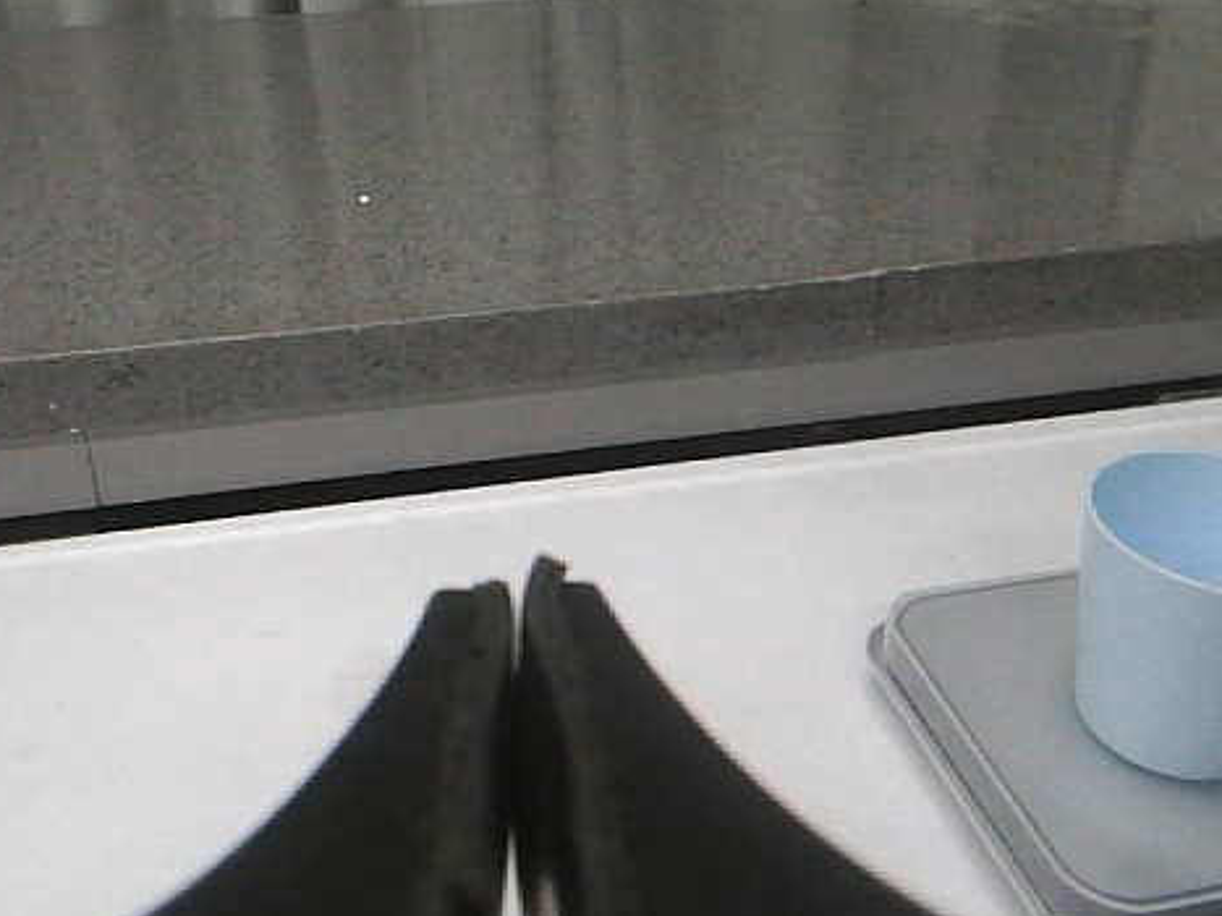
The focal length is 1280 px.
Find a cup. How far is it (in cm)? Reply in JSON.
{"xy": [1204, 639], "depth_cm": 36.9}
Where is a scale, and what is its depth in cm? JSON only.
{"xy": [1008, 773], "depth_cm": 41.2}
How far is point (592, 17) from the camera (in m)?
1.082
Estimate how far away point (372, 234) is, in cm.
66.7
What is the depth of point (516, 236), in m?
0.657
